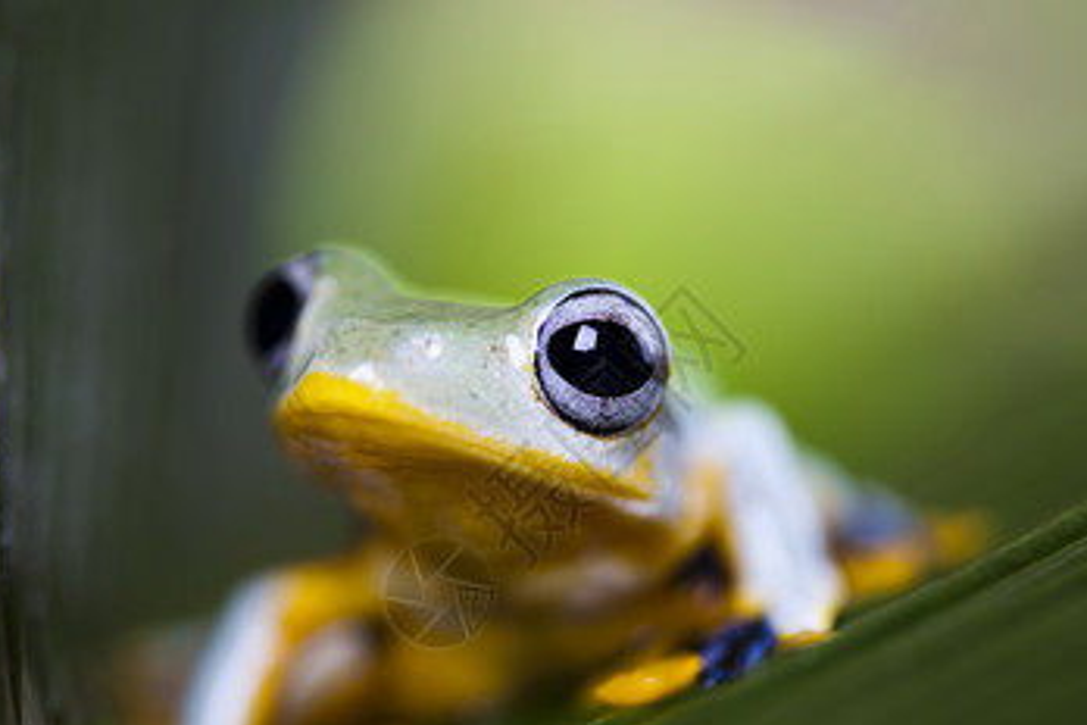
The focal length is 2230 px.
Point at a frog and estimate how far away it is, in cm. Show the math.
Pixel: (510, 529)
Endpoints: (235, 592), (966, 523)
Size in pixels = sqrt((966 - 235)**2 + (592 - 523)**2) = 734 px
Actual size ~ 3.6 cm
Depth = focal length * actual size / size in pixels = 2230 * 3.6 / 734 = 10.9 cm
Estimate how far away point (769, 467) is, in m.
0.12
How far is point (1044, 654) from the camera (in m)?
0.07
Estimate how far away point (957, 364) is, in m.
0.12
